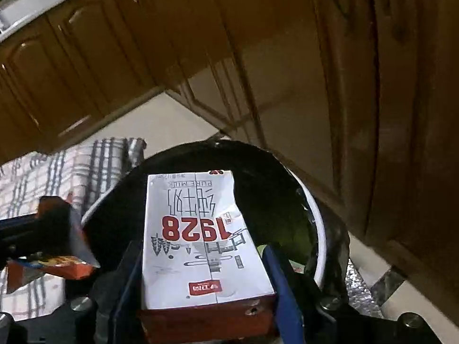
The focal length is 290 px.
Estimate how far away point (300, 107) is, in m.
0.552
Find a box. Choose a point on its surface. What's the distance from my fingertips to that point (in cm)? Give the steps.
Where the fingertips would meet: at (205, 253), depth ≈ 12.9 cm
Box: at (206, 284), depth ≈ 9.8 cm
Forward = object depth - fingertip depth = 9.8 - 12.9 = -3.1 cm
Right of the fingertips ≈ 0.0 cm
Down from the fingertips ≈ 0.3 cm
Straight-line distance = √(forward² + right² + down²) = √((-3.1)² + 0.0² + 0.3²) = 3.1 cm
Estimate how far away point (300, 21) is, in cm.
39.4
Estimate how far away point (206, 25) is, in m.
0.679
